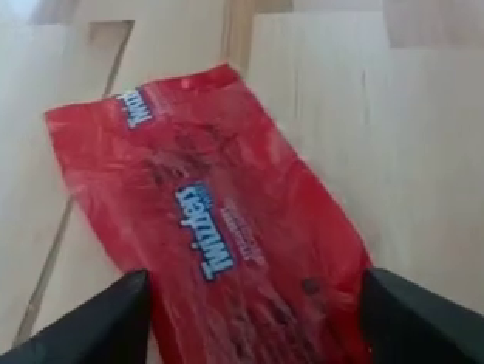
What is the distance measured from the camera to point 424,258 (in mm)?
103

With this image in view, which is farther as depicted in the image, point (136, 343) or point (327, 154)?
point (327, 154)

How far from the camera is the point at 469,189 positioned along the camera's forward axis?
11.1 centimetres

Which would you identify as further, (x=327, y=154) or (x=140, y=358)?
(x=327, y=154)

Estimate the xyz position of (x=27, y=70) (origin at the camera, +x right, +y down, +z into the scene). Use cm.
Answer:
(-6.5, -3.4, 14.9)

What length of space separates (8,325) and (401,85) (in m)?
0.109

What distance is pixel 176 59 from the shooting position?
14.5 cm

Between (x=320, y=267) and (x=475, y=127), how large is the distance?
2.10 inches

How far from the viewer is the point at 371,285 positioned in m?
0.097

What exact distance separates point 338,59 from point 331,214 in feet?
0.170

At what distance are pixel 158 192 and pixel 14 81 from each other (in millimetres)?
68

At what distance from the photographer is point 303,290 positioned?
97 mm

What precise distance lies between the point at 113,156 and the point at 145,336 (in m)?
0.046

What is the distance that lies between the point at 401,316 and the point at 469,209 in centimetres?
3.4

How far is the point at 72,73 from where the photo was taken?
5.75 inches

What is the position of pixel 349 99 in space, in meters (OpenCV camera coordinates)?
(0.027, -0.021, 0.130)

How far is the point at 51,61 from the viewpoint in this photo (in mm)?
151

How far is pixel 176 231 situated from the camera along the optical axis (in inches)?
4.09

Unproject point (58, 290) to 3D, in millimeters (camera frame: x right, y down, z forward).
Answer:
(-40, 24, 106)

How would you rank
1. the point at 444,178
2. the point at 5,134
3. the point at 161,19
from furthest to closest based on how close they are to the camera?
1. the point at 161,19
2. the point at 5,134
3. the point at 444,178

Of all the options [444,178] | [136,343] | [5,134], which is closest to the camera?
[136,343]

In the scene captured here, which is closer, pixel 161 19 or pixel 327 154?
pixel 327 154

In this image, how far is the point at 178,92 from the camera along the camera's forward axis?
0.131 metres
